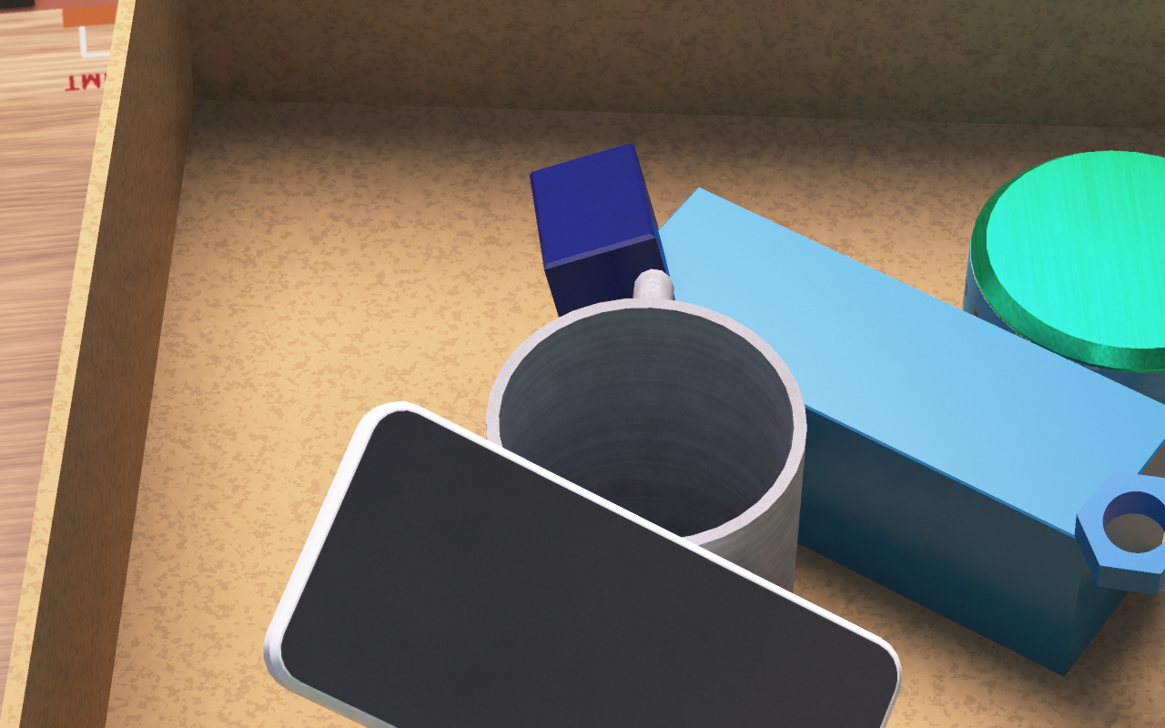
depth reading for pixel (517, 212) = 1.136 m
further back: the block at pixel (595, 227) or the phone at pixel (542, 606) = The block
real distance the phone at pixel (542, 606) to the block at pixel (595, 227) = 0.166 m
